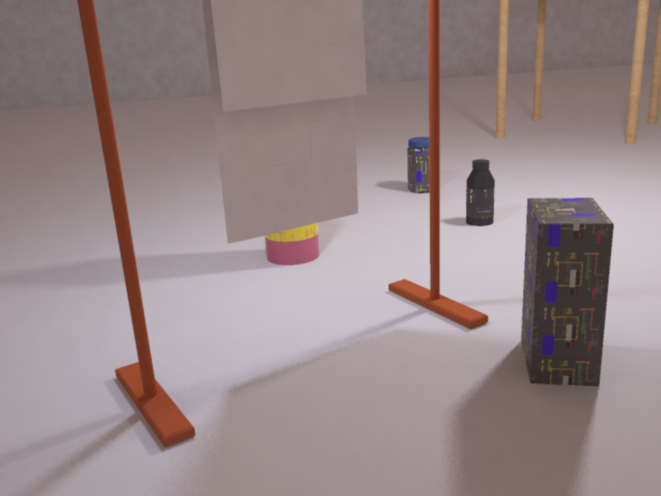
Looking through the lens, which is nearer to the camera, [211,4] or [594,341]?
[211,4]

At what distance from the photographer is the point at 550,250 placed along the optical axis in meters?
0.603

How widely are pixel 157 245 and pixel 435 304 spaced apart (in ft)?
1.857

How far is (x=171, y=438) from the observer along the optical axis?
1.910ft

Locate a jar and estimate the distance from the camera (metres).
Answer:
(418, 165), 1.390 metres

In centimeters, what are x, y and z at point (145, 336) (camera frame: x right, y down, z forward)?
(-18.0, 8.6, 62.5)

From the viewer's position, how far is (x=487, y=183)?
1.138m

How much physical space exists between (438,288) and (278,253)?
0.296 metres

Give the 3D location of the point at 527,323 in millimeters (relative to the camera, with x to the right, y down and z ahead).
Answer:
(208, 80, 676)

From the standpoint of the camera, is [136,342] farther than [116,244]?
No

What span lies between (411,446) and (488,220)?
673 millimetres

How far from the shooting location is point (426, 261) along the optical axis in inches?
39.54

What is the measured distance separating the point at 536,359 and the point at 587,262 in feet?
0.366

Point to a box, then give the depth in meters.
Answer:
(565, 290), 0.613 meters

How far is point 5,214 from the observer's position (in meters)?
1.441

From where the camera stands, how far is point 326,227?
3.959 feet

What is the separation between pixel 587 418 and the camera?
23.22 inches

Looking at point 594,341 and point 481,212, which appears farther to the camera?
point 481,212

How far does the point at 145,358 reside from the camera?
2.064 feet

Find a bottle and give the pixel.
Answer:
[480,195]
